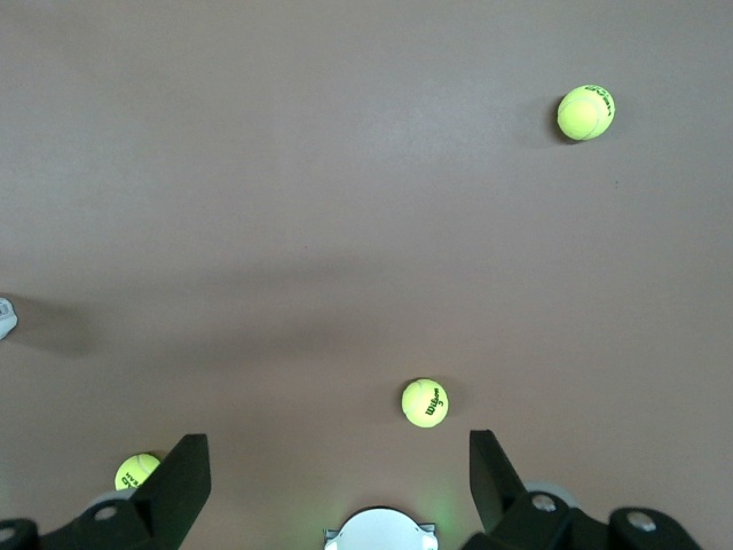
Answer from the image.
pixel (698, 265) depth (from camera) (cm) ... 63.7
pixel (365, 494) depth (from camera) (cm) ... 72.8
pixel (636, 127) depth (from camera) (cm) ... 60.0
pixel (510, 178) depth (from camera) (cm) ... 61.8
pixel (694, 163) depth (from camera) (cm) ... 60.8
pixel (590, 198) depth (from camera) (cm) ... 62.1
